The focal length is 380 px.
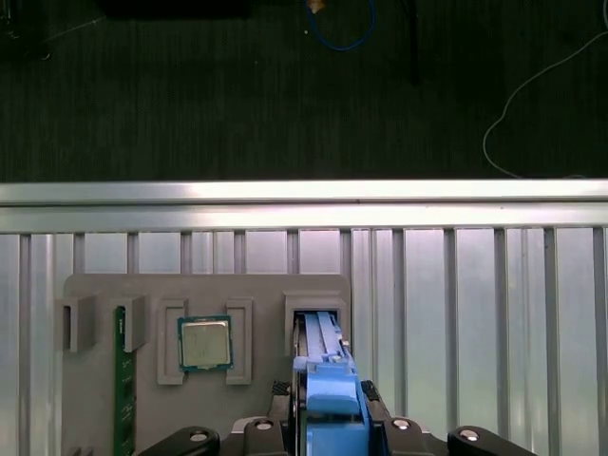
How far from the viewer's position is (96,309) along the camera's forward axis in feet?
0.872

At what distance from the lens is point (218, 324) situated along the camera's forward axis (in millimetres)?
259

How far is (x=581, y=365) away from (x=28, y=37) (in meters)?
1.389

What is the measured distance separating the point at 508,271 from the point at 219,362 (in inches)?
8.92

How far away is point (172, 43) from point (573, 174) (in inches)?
50.29

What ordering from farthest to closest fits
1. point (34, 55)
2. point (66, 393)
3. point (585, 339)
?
1. point (34, 55)
2. point (585, 339)
3. point (66, 393)

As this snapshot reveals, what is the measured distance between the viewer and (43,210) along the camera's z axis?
27.7 cm

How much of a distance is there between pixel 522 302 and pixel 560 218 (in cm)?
7.3

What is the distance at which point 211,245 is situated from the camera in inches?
11.03

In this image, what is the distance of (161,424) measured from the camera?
267mm

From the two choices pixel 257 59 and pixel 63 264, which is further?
pixel 257 59

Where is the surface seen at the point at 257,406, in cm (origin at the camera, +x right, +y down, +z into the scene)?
(-3.3, 12.5, 27.0)

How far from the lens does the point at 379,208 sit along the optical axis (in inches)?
11.30

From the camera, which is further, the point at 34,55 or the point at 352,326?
the point at 34,55

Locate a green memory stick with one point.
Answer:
(123, 379)

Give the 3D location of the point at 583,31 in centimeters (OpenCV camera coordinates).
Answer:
(87.8, -63.0, 116.9)

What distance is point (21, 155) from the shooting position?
1.080 m

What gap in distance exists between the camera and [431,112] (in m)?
1.127
